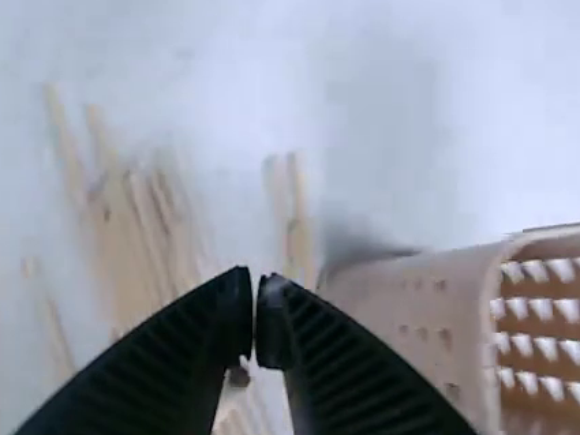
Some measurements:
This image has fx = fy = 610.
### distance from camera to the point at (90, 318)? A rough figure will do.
Roughly 11 inches.

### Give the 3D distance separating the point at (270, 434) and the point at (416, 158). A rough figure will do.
Roughly 6 inches.

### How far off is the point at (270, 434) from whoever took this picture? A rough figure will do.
Roughly 12 inches.

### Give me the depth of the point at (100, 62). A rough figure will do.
Roughly 12 inches.

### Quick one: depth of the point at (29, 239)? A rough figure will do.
Roughly 11 inches.

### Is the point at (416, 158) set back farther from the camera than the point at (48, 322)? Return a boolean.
True

